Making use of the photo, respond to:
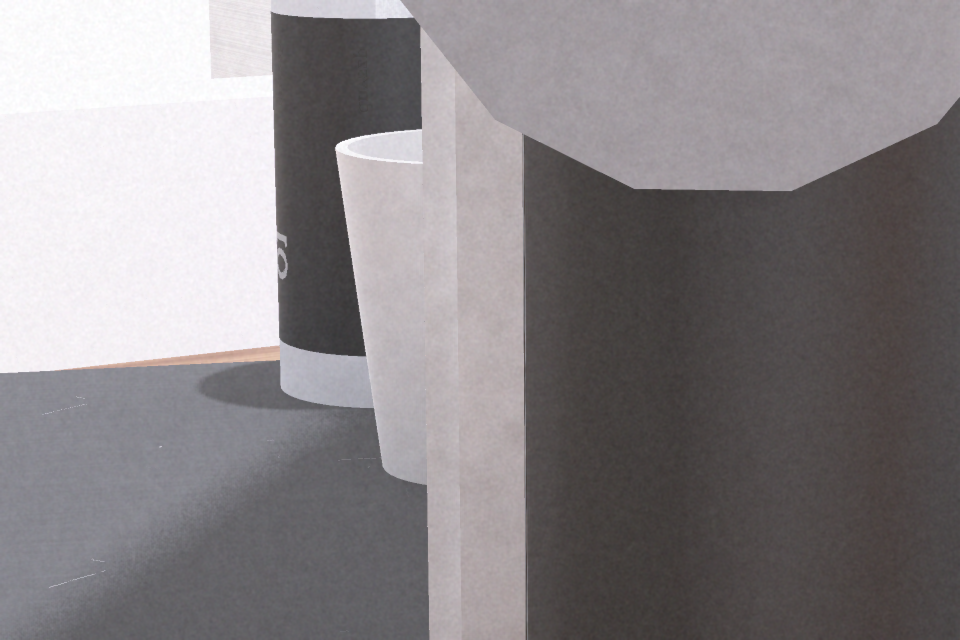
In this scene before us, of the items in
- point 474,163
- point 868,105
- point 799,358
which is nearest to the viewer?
point 868,105

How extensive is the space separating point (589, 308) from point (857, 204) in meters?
0.035

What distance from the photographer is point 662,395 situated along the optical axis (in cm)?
30.8

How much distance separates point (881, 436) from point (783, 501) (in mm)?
14

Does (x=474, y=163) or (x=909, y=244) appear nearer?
(x=909, y=244)

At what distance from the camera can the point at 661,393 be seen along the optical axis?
1.011ft

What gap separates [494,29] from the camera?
291mm

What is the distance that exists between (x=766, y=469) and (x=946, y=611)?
3.3cm

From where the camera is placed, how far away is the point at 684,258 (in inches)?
11.96

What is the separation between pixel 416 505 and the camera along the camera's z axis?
64.1 cm

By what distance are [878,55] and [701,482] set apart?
58mm

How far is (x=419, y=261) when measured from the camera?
639 millimetres

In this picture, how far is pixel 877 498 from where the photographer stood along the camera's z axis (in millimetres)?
310

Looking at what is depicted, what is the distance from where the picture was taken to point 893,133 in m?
0.283

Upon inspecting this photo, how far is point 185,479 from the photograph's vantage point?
2.188 ft

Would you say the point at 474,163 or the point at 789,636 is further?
the point at 474,163

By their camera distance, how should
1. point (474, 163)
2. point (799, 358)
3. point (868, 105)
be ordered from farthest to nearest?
point (474, 163) > point (799, 358) > point (868, 105)

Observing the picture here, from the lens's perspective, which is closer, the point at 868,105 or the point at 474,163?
the point at 868,105

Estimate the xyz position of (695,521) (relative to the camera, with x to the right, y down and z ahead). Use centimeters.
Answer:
(2.6, 2.4, 31.0)

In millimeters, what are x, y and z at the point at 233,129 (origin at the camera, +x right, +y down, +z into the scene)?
(-260, -201, 2750)

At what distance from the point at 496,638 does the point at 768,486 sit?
16.9 cm

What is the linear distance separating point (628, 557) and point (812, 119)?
0.062 metres

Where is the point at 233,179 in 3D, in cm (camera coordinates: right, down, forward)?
(-26.1, -14.9, 276.0)
